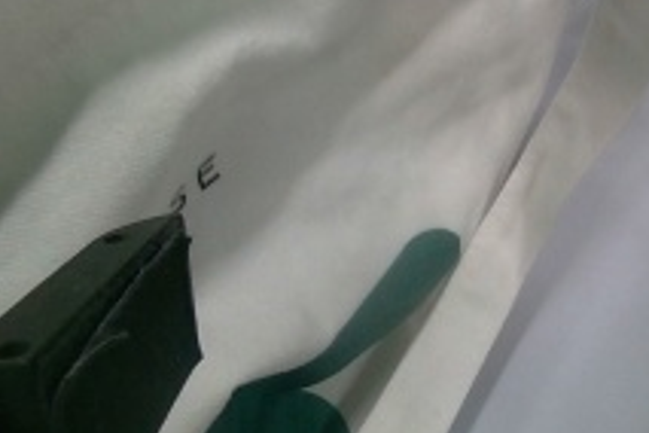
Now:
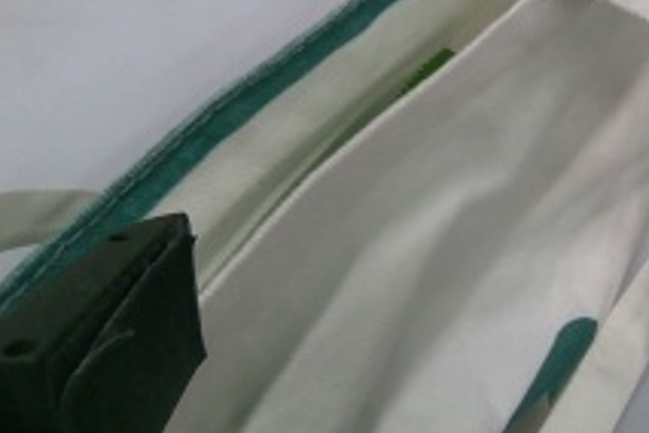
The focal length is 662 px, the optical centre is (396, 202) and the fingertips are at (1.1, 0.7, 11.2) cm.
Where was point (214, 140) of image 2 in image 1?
out of view
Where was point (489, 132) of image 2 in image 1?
out of view
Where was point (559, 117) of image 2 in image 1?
out of view
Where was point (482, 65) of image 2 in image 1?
out of view
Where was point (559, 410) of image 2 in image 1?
[421, 341]
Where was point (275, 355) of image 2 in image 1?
out of view
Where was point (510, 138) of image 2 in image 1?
out of view
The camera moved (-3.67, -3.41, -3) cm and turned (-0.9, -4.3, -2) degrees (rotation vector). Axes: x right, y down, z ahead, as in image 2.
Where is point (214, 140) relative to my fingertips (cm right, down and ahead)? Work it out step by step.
In image 1: out of view, so can't triangulate
Estimated depth ≈ 13.9 cm
Right of the camera = (x - centre x) · depth / focal length = (214 - 396) · 13.9 / 662 = -3.8 cm
Down from the camera = (y - centre y) · depth / focal length = (140 - 202) · 13.9 / 662 = -1.3 cm
From the fingertips = (right, down, depth) - fingertips = (-3.8, -1.3, 13.9) - (1.1, 0.7, 11.2) = (-4.9, -2.0, 2.7) cm
Between the fingers? no
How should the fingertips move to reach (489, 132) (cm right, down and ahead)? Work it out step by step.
In image 1: out of view, so can't triangulate
Estimated depth ≈ 16.5 cm
Right of the camera = (x - centre x) · depth / focal length = (489 - 396) · 16.5 / 662 = 2.3 cm
Down from the camera = (y - centre y) · depth / focal length = (132 - 202) · 16.5 / 662 = -1.7 cm
From the fingertips = (right, down, depth) - fingertips = (2.3, -1.7, 16.5) - (1.1, 0.7, 11.2) = (1.2, -2.4, 5.3) cm
Between the fingers? no
